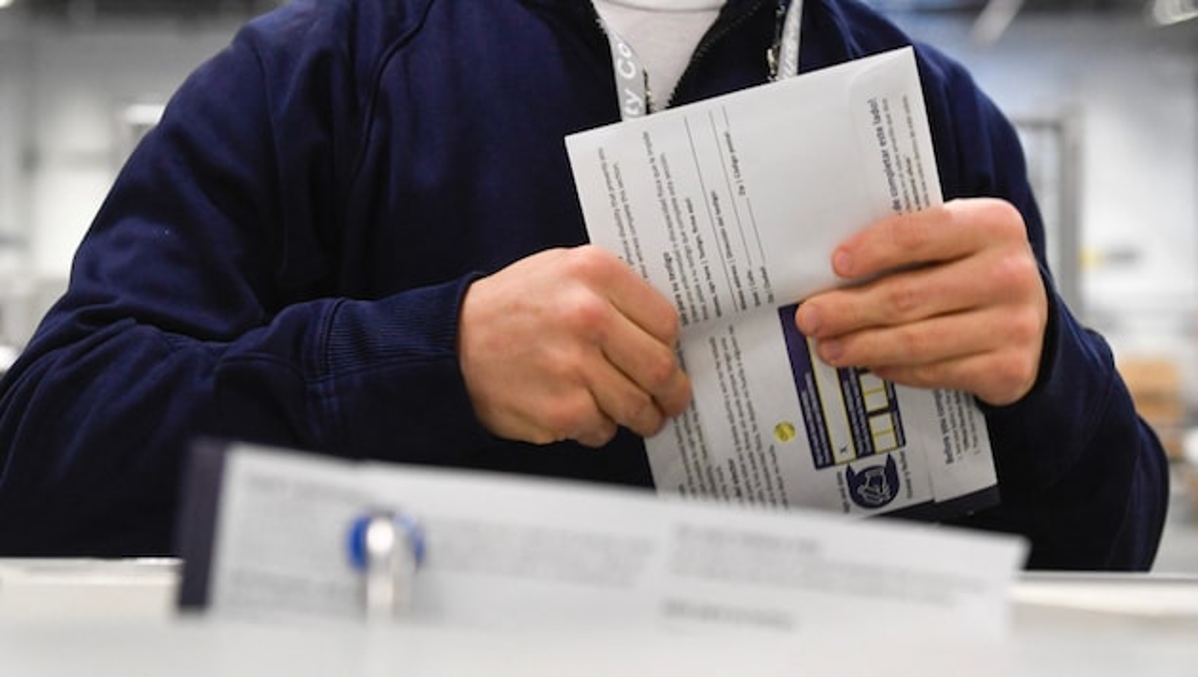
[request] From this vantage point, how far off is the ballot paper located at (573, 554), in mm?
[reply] 503
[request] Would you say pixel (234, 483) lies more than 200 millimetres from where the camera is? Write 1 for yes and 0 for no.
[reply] 1
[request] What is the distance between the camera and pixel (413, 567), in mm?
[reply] 500
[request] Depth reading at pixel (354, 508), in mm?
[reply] 498
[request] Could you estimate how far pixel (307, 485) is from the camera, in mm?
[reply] 493
